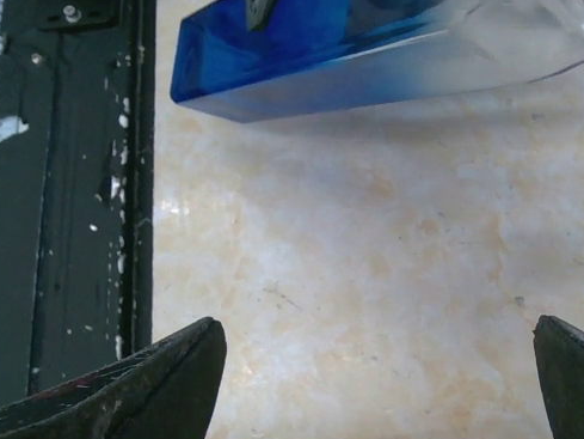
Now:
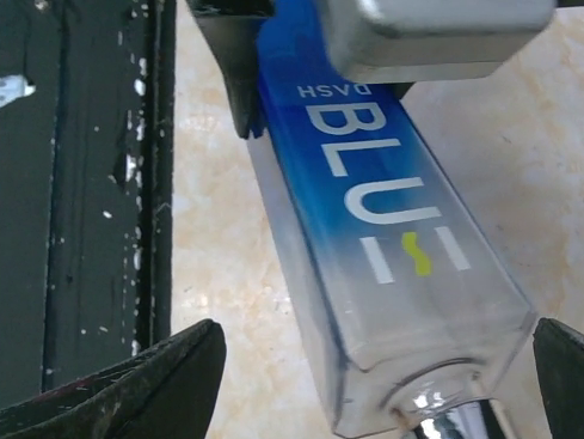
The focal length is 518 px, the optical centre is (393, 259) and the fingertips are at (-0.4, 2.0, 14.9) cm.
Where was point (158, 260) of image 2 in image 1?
[139, 268]
